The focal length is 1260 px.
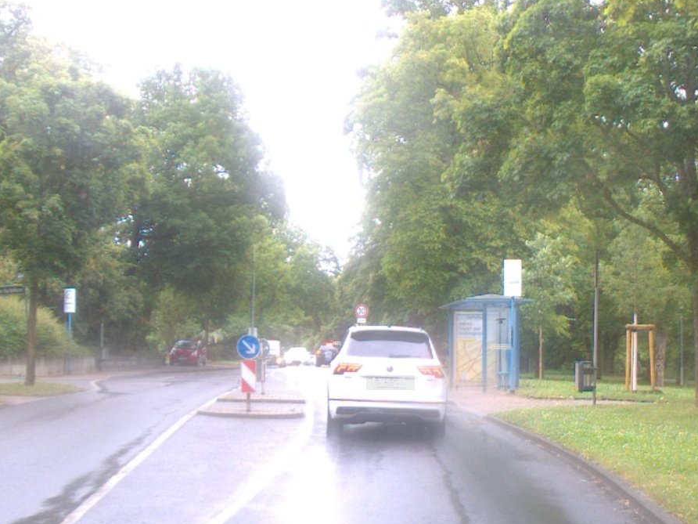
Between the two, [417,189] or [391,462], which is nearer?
[391,462]

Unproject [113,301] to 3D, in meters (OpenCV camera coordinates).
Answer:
(-10.48, 1.67, 56.86)

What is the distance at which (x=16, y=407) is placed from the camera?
79.2 feet

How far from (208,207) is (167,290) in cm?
768

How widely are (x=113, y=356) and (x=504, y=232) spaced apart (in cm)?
1965

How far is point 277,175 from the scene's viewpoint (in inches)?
2817

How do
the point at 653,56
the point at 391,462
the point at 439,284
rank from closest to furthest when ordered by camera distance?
the point at 391,462 < the point at 653,56 < the point at 439,284

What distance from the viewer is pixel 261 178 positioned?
69.2 m

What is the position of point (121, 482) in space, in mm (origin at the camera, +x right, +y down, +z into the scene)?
(-2277, 2106, 12700)

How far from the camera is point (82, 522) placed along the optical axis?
10057 millimetres

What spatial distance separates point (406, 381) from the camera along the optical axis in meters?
18.0

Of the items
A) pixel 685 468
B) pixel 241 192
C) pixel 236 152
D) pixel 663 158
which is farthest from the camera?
pixel 241 192

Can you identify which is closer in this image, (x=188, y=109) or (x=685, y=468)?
(x=685, y=468)

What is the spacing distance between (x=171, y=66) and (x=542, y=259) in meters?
35.3

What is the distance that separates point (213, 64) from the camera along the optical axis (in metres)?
71.7

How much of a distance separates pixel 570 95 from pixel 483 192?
2.46 m

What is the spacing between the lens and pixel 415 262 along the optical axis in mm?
48231

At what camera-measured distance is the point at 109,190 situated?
31880 millimetres

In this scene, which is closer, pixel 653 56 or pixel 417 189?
pixel 653 56

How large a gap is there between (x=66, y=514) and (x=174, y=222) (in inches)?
2202

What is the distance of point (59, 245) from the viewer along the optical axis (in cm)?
3019

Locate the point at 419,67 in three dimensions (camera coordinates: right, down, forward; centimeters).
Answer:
(267, -702, 4839)

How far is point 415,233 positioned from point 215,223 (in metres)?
20.4
